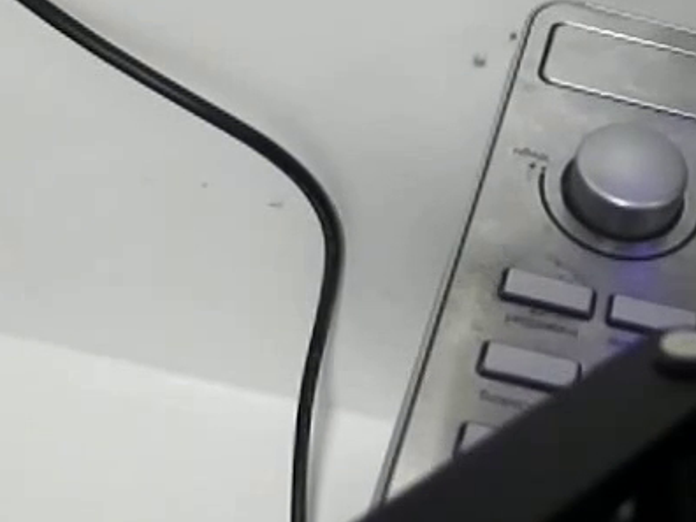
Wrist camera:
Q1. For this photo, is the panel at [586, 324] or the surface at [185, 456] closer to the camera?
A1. The panel at [586, 324] is in front.

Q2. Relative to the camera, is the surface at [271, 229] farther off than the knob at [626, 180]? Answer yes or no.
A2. Yes.

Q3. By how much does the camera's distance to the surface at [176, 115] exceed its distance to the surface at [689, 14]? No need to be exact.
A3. I'd say 11 centimeters.

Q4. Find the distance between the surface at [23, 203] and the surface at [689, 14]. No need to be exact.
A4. It's about 31 centimeters.

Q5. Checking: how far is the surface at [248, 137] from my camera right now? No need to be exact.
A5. Approximately 47 centimeters.

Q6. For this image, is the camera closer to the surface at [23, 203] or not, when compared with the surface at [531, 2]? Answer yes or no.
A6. No.

